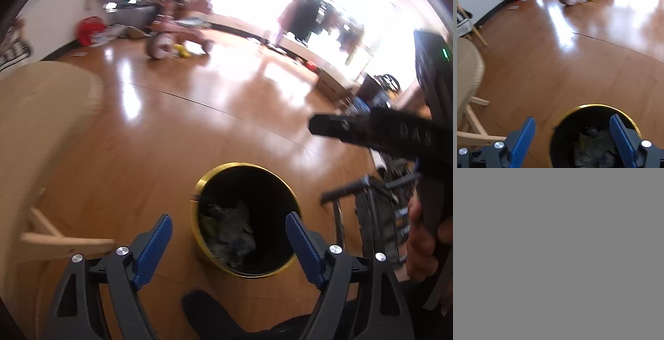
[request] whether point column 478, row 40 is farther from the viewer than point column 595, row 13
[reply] yep
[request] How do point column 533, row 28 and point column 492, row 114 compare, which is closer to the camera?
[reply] point column 492, row 114
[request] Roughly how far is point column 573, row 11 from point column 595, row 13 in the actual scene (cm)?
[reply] 22.4 cm
